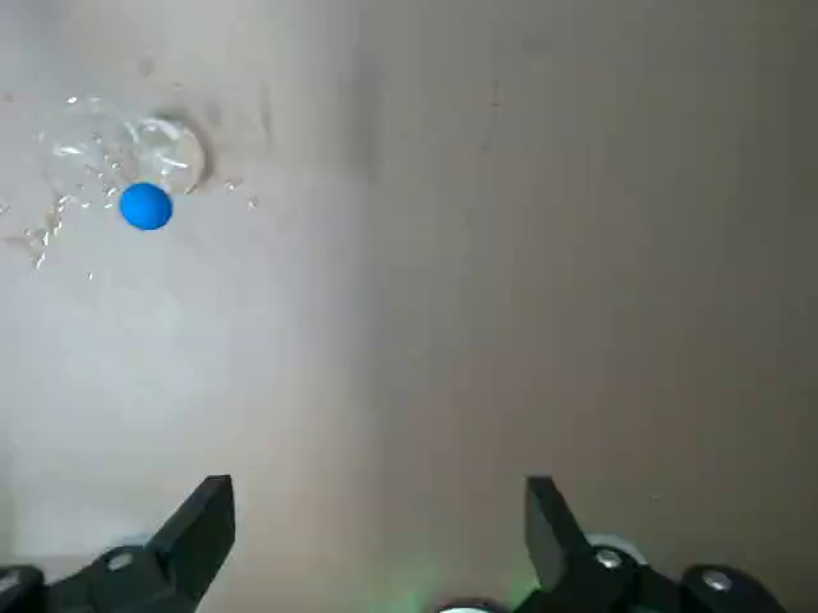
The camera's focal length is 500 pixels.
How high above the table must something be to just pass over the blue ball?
20.1 centimetres
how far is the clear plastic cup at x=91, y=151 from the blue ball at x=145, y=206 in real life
27.1 centimetres
